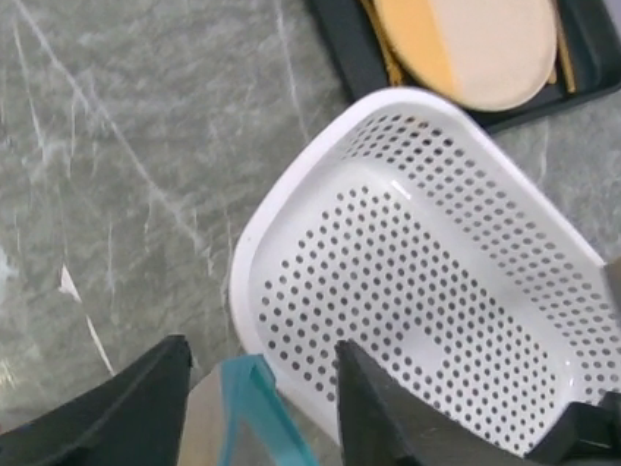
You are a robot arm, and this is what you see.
* **point <362, 409> depth estimate (centimetres):** 10
* **point <387, 5> range from camera (centimetres):** 52
* **point <330, 56> observed depth (centimetres):** 50
* **point <50, 226> observed depth (centimetres):** 37
* **point <497, 0> observed depth (centimetres):** 58
* **point <618, 444> to point <330, 56> straight line (centimetres):** 40
